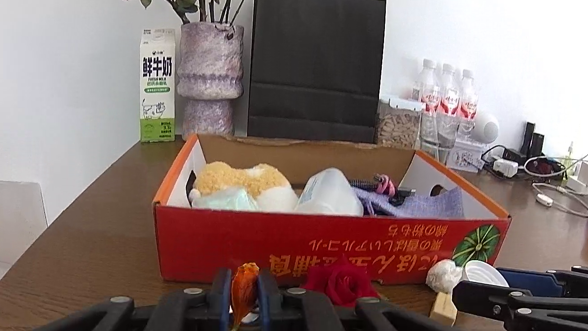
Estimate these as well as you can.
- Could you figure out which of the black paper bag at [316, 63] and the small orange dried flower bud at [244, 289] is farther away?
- Measured from the camera, the farther of the black paper bag at [316, 63] and the small orange dried flower bud at [244, 289] is the black paper bag.
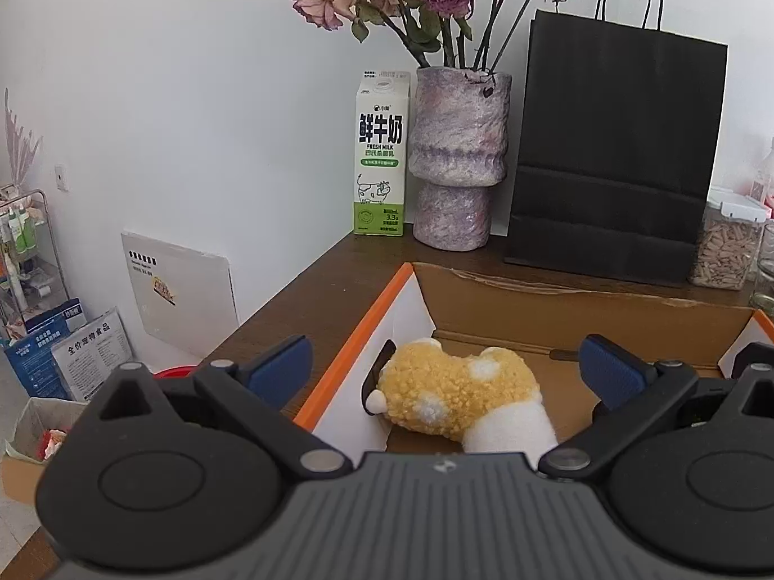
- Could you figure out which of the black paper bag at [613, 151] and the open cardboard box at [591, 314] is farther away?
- Measured from the camera, the farther of the black paper bag at [613, 151] and the open cardboard box at [591, 314] is the black paper bag.
